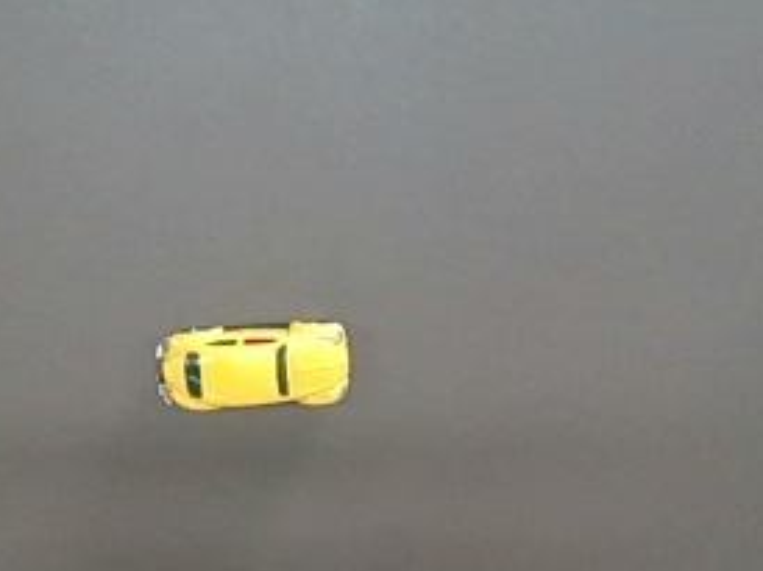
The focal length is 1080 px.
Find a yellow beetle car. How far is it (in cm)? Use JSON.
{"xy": [285, 360], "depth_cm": 60.0}
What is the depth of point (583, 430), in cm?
63.5
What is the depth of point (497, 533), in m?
0.645
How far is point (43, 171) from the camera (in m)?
0.612
